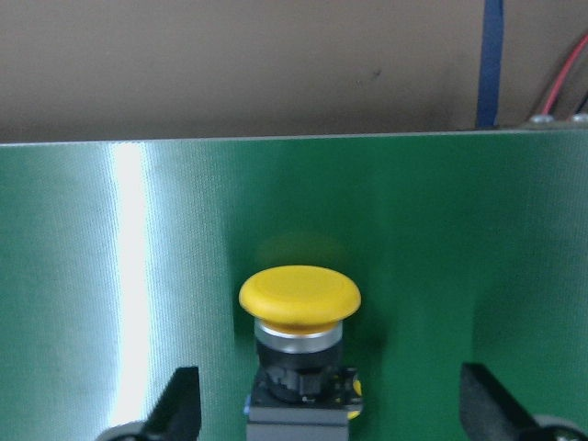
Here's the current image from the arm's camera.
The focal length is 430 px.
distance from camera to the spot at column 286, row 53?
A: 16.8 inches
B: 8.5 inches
B
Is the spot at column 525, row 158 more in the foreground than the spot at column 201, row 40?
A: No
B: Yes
B
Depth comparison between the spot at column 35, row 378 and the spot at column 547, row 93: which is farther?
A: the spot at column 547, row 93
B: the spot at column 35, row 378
A
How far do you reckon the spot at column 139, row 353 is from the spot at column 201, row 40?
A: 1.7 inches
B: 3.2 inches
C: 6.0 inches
C
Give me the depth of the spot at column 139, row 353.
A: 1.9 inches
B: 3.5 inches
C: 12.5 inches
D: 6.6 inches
D
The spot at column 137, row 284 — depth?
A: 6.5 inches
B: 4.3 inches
A
